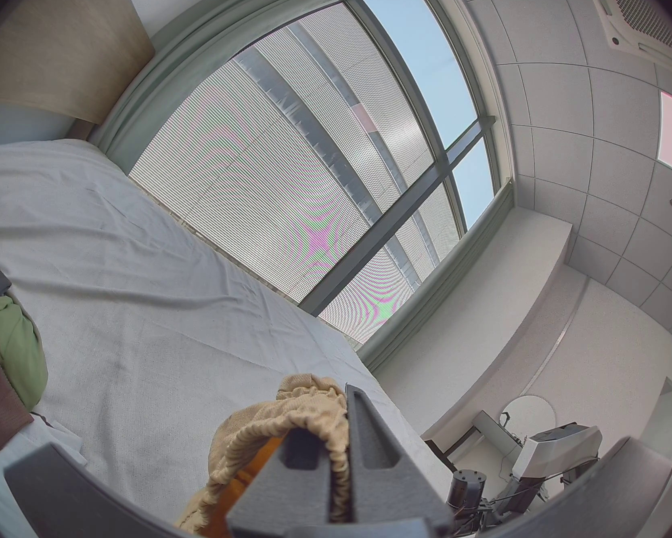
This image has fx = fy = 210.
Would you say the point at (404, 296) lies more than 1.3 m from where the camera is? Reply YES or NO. YES
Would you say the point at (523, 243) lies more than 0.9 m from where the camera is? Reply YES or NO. YES
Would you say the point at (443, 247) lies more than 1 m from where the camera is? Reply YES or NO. YES
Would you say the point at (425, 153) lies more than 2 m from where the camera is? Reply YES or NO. NO
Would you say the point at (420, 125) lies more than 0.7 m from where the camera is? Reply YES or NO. YES
